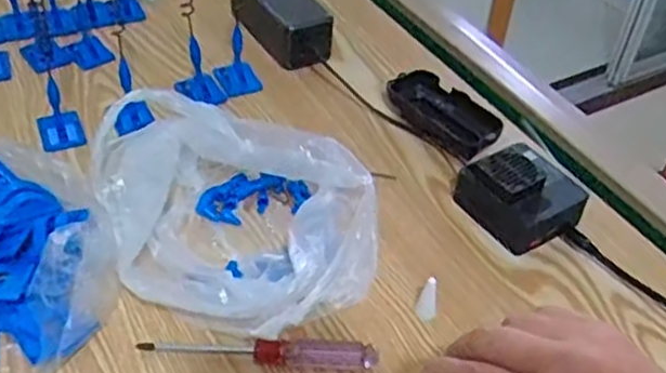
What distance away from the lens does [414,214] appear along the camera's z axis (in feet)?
1.929

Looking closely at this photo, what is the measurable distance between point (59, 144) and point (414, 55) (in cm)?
34.4

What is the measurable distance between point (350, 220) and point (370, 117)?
167mm

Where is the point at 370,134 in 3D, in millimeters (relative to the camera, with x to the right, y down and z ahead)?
(34, -46, 661)

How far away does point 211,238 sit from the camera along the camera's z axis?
55.9 cm

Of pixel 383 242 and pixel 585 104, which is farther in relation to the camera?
pixel 585 104

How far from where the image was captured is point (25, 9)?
0.737 m

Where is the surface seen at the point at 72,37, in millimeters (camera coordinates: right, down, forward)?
(-257, -147, 735)

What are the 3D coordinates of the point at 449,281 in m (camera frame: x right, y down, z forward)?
(0.085, 0.069, 0.542)

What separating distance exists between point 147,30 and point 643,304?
528 millimetres

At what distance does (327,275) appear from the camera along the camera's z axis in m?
0.503

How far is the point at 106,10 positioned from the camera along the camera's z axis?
771 mm

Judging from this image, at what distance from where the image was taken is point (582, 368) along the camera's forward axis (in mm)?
297

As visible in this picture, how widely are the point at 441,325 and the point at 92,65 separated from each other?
0.423 m

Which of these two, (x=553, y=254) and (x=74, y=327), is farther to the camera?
(x=553, y=254)

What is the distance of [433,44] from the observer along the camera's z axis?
2.602ft

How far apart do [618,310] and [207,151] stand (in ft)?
1.063

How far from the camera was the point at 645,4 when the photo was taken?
6.879 ft

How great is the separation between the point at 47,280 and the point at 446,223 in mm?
296

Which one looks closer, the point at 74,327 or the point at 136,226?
the point at 74,327

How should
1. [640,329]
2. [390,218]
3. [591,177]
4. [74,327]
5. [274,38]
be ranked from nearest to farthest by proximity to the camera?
[74,327]
[640,329]
[390,218]
[591,177]
[274,38]

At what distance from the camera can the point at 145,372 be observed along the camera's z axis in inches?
18.56

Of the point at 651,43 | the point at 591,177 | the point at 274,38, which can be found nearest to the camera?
the point at 591,177
